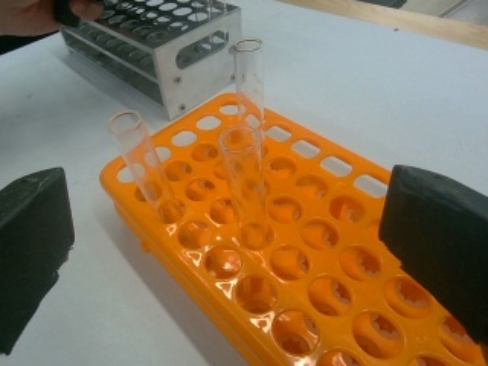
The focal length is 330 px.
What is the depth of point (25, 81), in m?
0.419
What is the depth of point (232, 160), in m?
0.124
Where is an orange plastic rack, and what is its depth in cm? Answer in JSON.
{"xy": [313, 301], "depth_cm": 14.6}
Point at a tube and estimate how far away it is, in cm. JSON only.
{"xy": [127, 127], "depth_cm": 13.6}
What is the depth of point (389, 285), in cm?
14.5
